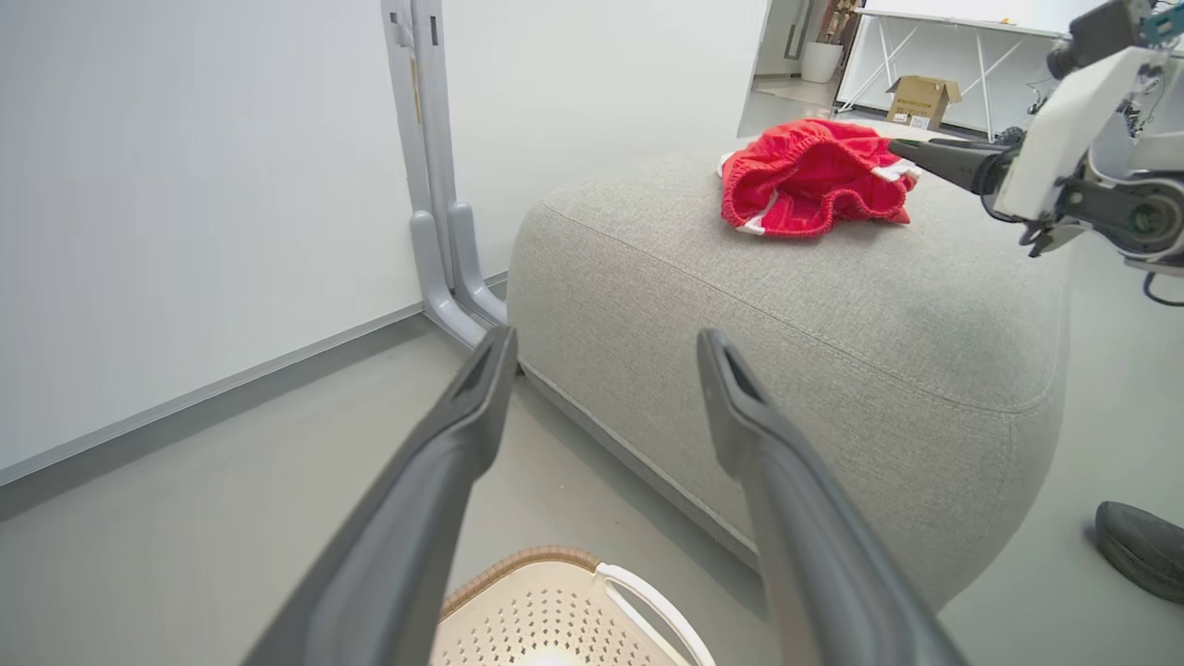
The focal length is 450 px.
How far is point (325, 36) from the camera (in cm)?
51.3
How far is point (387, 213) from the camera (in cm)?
66.5
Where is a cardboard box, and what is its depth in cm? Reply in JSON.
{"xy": [923, 97], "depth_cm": 261.0}
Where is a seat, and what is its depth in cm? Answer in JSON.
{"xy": [832, 304], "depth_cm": 35.8}
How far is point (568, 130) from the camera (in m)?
0.854
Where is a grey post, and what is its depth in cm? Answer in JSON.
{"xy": [431, 166], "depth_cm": 68.6}
